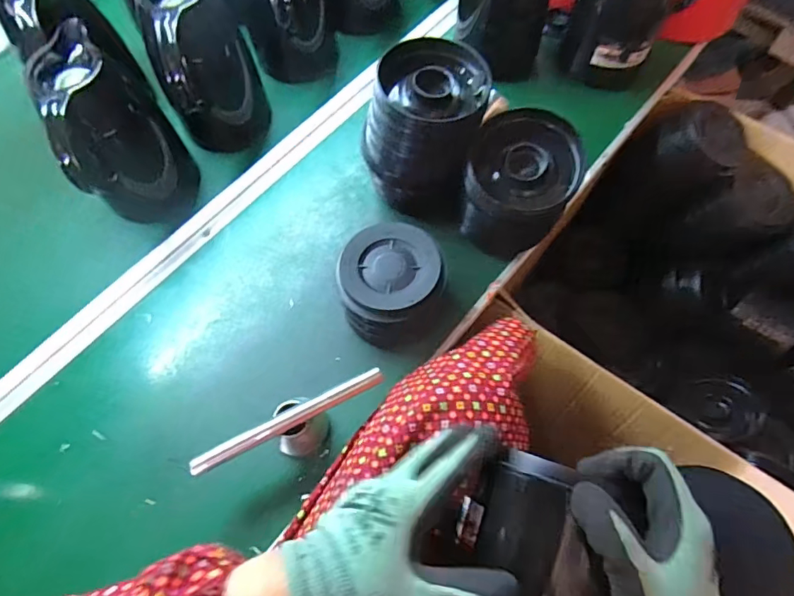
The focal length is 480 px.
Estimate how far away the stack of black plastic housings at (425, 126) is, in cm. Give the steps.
Opposite edges: (444, 39), (404, 213)
Physical size ≈ 21.7 cm
Size in the image = √((444 − 404)² + (213 − 39)²) = 179 px
Depth = focal length × physical size / size in the image = 480 × 21.7 / 179 = 58.2 cm
